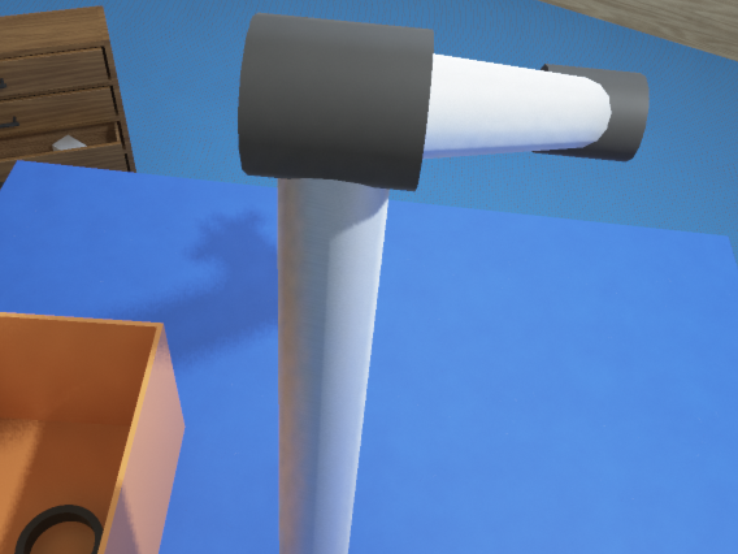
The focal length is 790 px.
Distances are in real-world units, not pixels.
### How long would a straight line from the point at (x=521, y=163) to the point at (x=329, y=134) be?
About 252.1 centimetres, straight-line.

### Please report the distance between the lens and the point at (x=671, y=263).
127.3 centimetres.

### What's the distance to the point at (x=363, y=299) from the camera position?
44.3 centimetres from the camera.

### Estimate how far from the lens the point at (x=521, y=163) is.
I'd say 278.6 centimetres.

